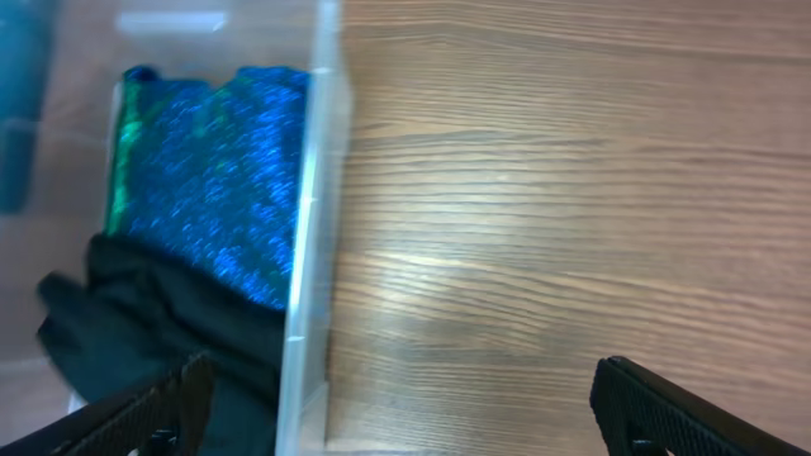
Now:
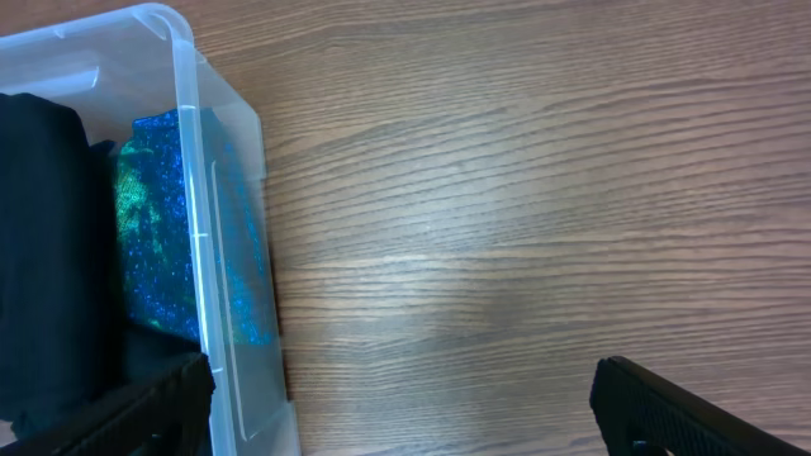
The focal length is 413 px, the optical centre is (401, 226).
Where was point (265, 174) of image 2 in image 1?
[348, 152]
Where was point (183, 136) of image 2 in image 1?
[315, 98]
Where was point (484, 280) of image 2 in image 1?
[545, 305]
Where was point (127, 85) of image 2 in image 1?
[243, 35]
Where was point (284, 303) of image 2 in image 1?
[340, 284]
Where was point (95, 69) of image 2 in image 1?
[220, 13]
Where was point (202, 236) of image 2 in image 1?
[312, 201]
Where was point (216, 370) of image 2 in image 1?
[297, 338]
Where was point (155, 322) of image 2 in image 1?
[217, 275]
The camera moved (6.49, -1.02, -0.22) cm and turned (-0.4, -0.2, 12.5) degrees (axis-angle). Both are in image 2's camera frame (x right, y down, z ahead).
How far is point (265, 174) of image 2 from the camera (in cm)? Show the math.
In image 1: (348, 152)
Lens distortion: small
Corrected for the turn = (348, 152) rotated by (0.4, 0.2, -12.5) degrees = (334, 162)
Shift in x = 334 − 265 = 69 px
Pixels from centre = 334 − 401 = -67 px
Depth = (focal length × move right − pixels from centre × move ahead) ÷ shift = (413 × 6.49 − (-67) × (-0.22)) ÷ 69 = (2680.37 − 14.74) ÷ 69 = 2665.63 ÷ 69 = 38.6 cm
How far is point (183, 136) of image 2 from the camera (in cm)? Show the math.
In image 1: (315, 98)
Lens distortion: small
Corrected for the turn = (315, 98) rotated by (0.4, 0.2, -12.5) degrees = (290, 117)
Shift in x = 290 − 183 = 107 px
Pixels from centre = 290 − 401 = -111 px
Depth = (focal length × move right − pixels from centre × move ahead) ÷ shift = (413 × 6.49 − (-111) × (-0.22)) ÷ 107 = (2680.37 − 24.42) ÷ 107 = 2655.95 ÷ 107 = 24.8 cm
